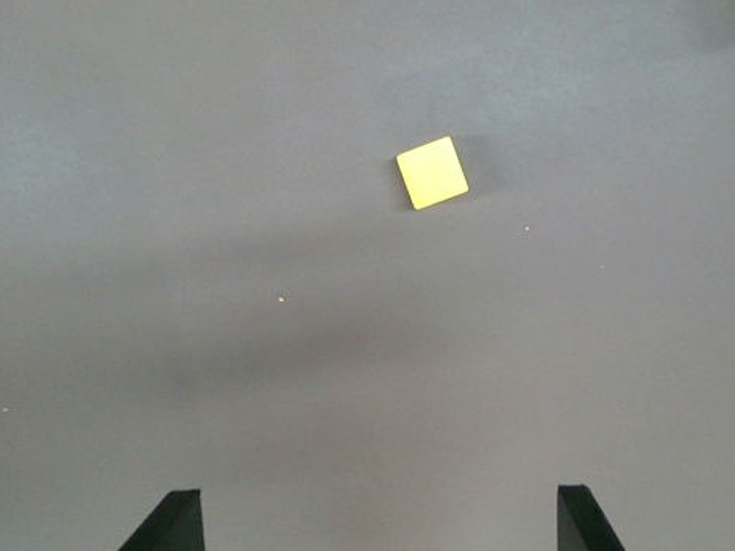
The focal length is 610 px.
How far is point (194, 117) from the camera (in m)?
0.55
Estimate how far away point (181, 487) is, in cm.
63.4
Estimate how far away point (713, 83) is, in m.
0.54
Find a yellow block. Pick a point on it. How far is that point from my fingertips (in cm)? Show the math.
Where the fingertips would meet: at (380, 498), depth ≈ 16.4 cm
Yellow block: at (433, 167), depth ≈ 51.5 cm
Forward = object depth - fingertip depth = 51.5 - 16.4 = 35.1 cm
Right of the fingertips ≈ 2.1 cm
Down from the fingertips ≈ -15.4 cm
Distance = sqrt(forward^2 + right^2 + down^2) = sqrt(35.1^2 + 2.1^2 + (-15.4)^2) = 38.4 cm
